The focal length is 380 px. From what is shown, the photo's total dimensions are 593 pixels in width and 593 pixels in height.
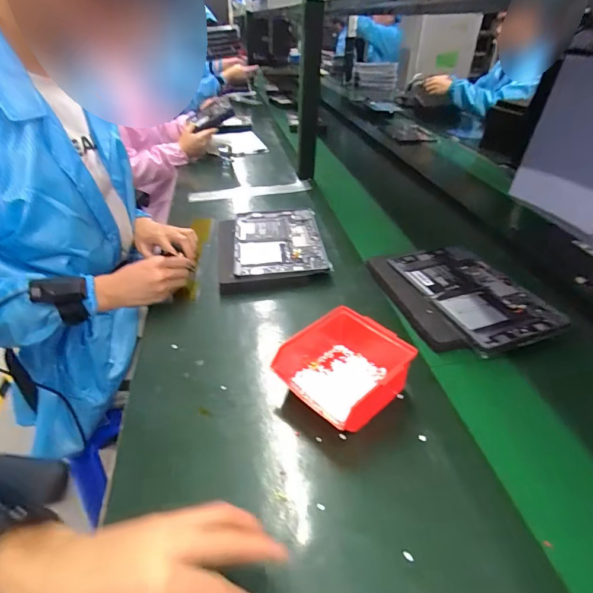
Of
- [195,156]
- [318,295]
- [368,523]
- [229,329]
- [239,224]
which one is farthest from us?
[195,156]

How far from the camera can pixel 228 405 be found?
47.1 cm

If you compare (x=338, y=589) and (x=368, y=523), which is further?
(x=368, y=523)

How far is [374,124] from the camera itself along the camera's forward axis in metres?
1.892

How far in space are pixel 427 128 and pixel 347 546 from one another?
6.124 feet

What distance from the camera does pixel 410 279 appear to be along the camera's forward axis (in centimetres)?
66.3

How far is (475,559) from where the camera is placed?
33.0cm

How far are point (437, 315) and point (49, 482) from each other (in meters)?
0.511

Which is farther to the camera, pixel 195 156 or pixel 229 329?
pixel 195 156

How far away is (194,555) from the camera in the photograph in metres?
0.273

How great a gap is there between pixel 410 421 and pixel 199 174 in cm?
109.6

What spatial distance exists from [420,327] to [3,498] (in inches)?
19.89

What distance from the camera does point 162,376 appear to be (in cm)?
51.0

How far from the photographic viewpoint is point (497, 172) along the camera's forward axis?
1.239 metres

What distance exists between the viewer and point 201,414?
18.38 inches

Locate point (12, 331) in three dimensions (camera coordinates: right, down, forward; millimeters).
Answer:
(-401, 50, 542)

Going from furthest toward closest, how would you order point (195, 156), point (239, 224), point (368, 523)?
point (195, 156) → point (239, 224) → point (368, 523)

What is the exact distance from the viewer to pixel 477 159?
1.351 metres

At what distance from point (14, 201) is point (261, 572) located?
1.829ft

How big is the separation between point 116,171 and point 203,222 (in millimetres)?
218

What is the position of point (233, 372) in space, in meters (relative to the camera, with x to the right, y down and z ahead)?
(-0.083, 0.102, 0.511)

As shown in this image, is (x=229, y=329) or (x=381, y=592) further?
(x=229, y=329)

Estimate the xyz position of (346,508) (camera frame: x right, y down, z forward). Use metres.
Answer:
(0.049, 0.206, 0.371)
